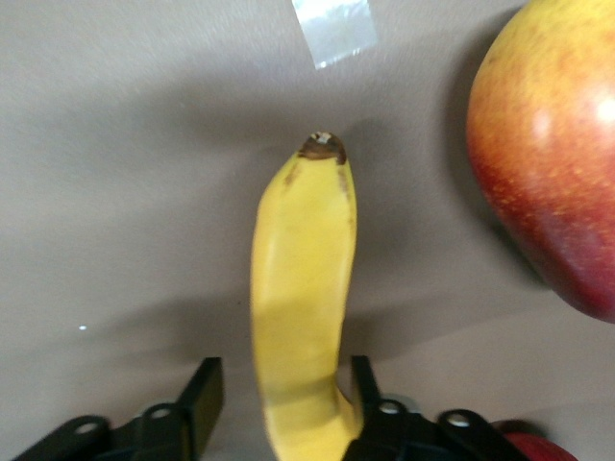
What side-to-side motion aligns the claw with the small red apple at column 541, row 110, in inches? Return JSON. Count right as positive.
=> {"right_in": 2.9}
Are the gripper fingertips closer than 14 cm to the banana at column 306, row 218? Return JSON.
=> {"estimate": true}
